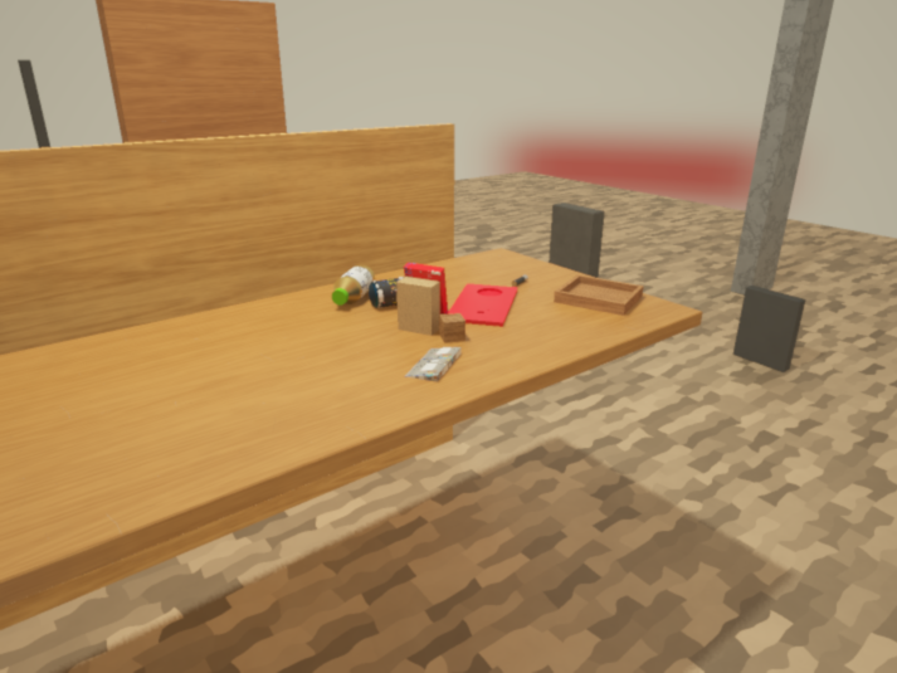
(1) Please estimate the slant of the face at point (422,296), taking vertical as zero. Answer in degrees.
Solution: 0
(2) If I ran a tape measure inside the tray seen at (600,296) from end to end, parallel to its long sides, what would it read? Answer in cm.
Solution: 13
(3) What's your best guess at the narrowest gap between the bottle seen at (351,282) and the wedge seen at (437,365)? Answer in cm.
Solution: 24
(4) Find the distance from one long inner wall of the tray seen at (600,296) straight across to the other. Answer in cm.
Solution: 11
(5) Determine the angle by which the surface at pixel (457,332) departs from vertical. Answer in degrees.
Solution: 0
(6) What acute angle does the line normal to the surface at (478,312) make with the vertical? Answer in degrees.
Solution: 0
